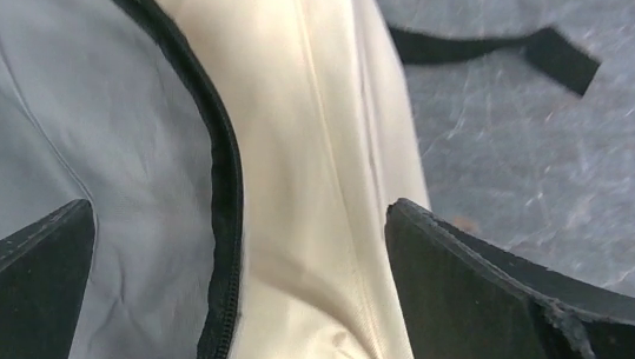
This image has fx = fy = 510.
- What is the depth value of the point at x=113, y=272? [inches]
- 7.2 in
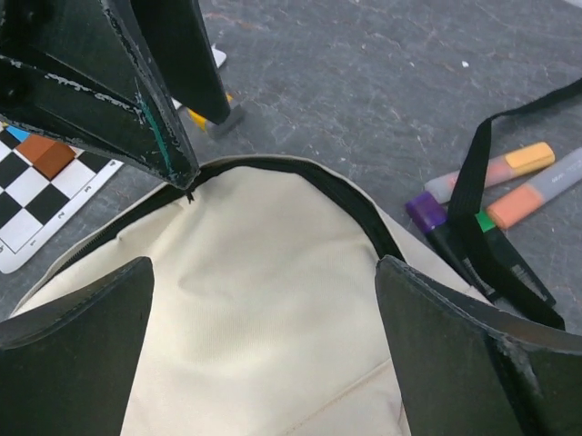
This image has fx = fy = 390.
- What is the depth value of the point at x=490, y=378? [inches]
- 3.0 in
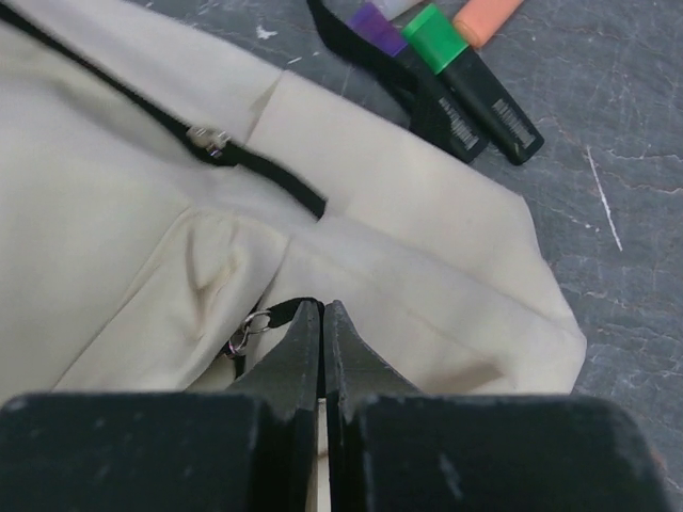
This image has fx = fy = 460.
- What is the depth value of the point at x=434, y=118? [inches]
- 10.3 in
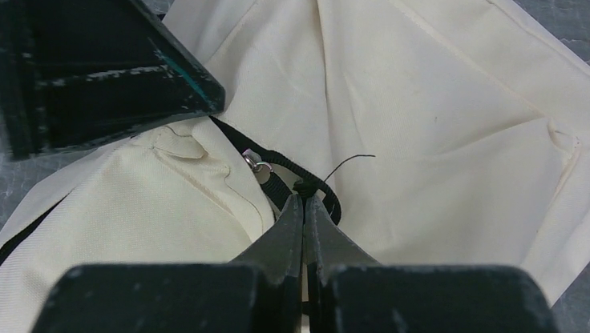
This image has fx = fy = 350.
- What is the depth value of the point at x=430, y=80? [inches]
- 8.8 in
